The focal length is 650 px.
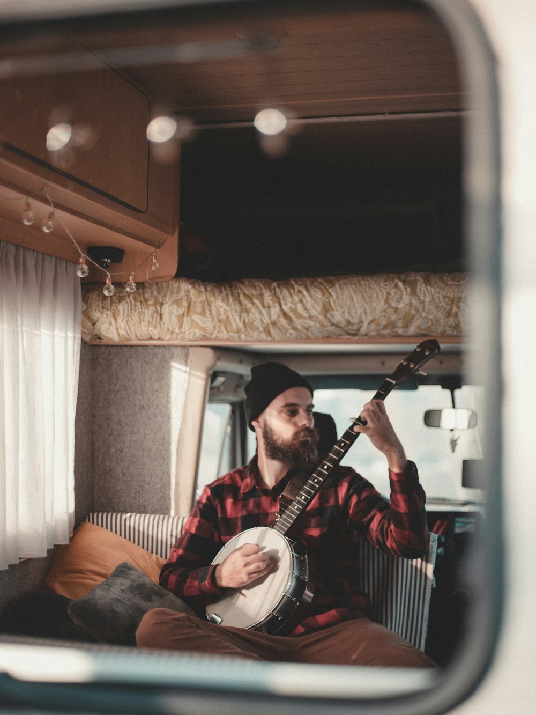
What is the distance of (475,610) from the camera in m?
0.69

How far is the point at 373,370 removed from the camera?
3508 mm

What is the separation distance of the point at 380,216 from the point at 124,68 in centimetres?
161

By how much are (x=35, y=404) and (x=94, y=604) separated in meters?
0.80

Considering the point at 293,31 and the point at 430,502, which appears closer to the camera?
the point at 293,31

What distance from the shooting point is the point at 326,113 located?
2.58m

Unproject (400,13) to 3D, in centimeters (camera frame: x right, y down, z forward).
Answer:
(16, -42, 79)

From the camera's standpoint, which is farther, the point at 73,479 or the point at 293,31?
the point at 73,479

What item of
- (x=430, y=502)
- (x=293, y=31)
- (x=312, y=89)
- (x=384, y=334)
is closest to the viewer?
(x=293, y=31)

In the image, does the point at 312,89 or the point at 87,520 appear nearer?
the point at 312,89

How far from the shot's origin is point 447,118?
2596 mm

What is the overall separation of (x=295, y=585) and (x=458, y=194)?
2208mm

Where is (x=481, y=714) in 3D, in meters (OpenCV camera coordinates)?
(0.22, 0.37, 0.67)

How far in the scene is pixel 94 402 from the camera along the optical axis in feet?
10.3

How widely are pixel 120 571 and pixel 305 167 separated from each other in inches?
86.0

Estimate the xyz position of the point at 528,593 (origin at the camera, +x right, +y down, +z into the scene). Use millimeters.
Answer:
(275, 249, 680)

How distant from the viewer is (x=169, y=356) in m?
3.04

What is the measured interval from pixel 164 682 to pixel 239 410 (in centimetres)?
310

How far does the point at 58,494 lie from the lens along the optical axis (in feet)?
8.60

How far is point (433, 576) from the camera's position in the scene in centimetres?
241

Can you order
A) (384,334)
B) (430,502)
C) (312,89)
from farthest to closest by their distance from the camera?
(430,502)
(384,334)
(312,89)

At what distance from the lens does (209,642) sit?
1539 millimetres

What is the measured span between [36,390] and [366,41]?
1.66 meters
